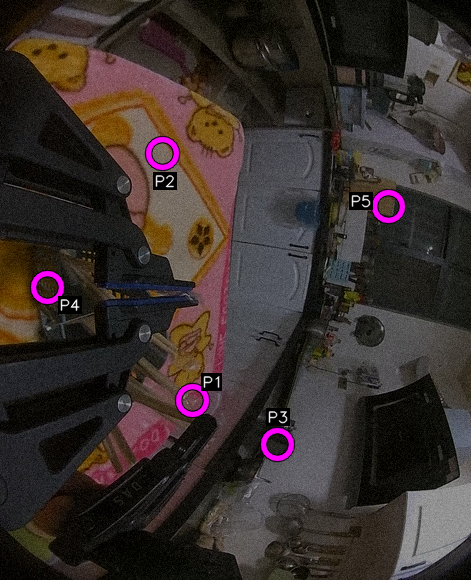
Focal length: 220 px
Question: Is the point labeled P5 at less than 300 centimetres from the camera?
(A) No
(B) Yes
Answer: (B)

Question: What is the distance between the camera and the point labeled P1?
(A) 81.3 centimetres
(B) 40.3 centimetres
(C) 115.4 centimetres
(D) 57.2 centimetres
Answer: (D)

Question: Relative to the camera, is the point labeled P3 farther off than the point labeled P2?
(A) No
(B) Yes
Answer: (B)

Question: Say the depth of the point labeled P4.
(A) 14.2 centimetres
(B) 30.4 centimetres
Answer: (A)

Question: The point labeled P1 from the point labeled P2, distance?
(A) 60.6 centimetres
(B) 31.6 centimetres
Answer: (A)

